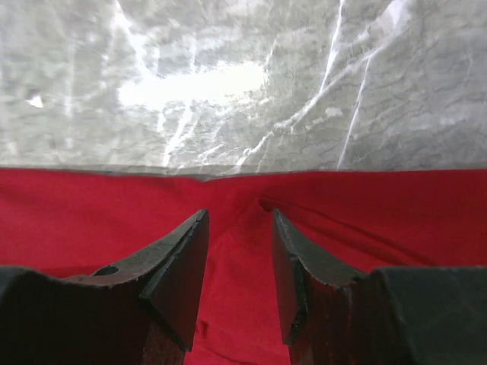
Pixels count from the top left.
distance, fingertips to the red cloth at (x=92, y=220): 0.134 m
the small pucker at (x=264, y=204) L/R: right
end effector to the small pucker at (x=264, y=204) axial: 0.024 m
